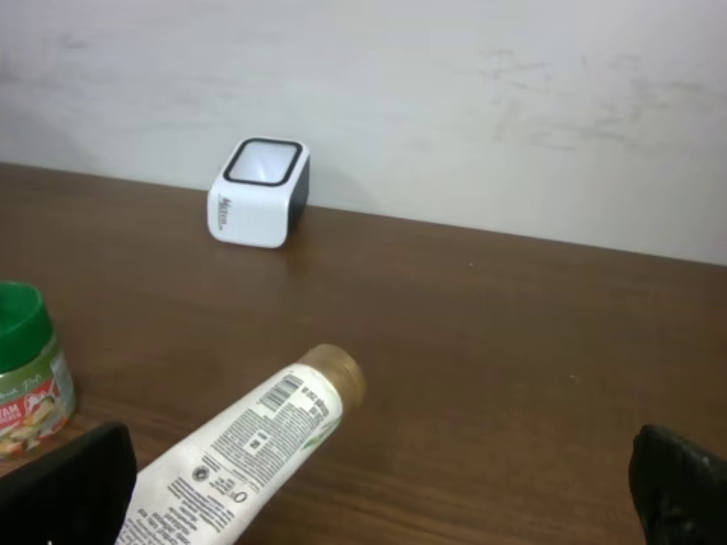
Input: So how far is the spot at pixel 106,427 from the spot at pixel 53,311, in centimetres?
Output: 39.6 centimetres.
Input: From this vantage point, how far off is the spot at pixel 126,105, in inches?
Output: 25.7 inches.
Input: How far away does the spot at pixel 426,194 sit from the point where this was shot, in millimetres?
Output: 617 millimetres.
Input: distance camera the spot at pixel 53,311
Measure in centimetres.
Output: 42.1 centimetres.
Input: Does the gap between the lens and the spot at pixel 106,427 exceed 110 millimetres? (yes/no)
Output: No.
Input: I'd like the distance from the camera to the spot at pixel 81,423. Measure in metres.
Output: 0.317 metres.
